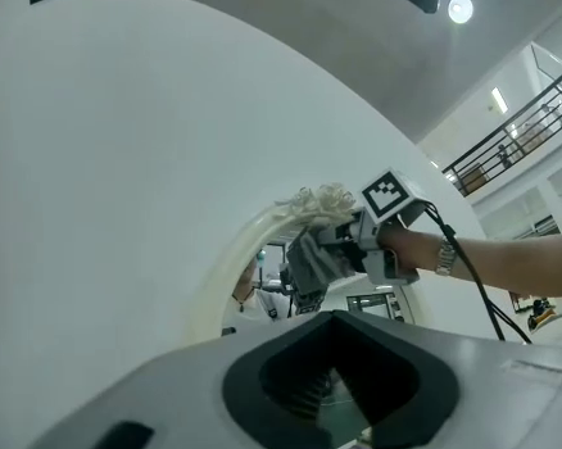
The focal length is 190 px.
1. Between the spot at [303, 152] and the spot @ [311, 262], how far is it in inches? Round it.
13 inches
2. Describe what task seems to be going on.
Someone seems to be using a hand-held gripper device at the rim of an opening by a large white surface.
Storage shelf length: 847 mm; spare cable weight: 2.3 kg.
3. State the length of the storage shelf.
The storage shelf is 847 mm long.
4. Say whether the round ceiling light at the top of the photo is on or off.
The round ceiling light is on.
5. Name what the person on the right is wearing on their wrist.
They are wearing a metal-banded wristwatch.
